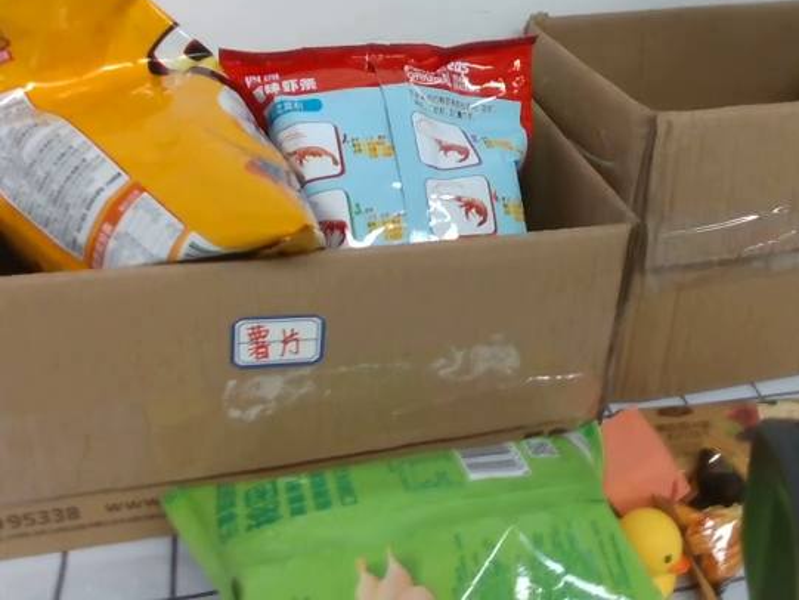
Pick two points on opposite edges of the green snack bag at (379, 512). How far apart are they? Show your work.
Real span ~ 19.2 cm
Edges: (167, 512), (612, 512)
Apparent span = 612 - 167 = 445 px
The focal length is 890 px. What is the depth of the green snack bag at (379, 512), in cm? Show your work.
Distance = focal length * real span / apparent span = 890 * 19.2 / 445 = 38.4 cm
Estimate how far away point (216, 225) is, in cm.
33.9
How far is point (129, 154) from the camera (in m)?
0.365
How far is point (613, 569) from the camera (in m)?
0.360
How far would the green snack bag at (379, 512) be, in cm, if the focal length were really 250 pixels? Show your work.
Distance = focal length * real span / apparent span = 250 * 19.2 / 445 = 10.8 cm
